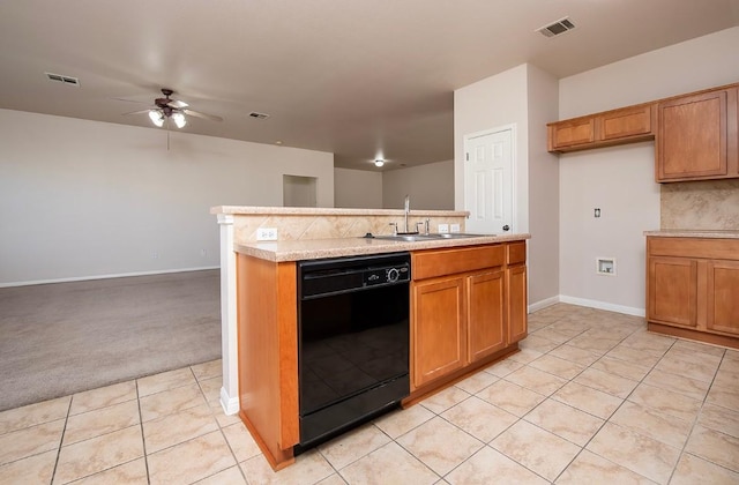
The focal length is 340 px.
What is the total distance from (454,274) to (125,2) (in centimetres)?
337

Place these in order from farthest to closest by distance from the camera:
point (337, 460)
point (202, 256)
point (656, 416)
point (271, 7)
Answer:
1. point (202, 256)
2. point (271, 7)
3. point (656, 416)
4. point (337, 460)

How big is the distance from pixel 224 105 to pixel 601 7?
4.87 metres

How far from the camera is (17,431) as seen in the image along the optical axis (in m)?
1.78

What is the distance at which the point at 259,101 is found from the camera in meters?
5.16

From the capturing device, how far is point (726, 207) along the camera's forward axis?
10.5 ft

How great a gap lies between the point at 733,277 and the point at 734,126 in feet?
4.25

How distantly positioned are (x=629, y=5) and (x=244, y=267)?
3632 mm

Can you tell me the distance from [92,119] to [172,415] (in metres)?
6.40

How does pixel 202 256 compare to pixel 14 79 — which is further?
pixel 202 256

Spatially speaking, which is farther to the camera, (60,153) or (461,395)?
(60,153)

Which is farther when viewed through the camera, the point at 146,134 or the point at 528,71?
the point at 146,134

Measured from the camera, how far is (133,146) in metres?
6.52

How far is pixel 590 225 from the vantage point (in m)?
4.10

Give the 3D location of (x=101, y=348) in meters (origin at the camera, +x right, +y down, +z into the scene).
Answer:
(-2.26, 0.89, 2.89)

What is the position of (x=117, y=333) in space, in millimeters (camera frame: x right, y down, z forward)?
(-2408, 865, 3275)

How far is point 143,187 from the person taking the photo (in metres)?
6.64

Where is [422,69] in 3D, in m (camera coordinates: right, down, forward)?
(0.62, -2.02, 4.02)

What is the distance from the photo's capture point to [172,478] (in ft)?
4.73

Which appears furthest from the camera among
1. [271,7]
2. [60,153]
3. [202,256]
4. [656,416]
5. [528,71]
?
[202,256]

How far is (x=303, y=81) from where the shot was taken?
443 cm

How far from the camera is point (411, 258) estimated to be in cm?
188

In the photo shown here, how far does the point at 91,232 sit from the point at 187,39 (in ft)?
15.3
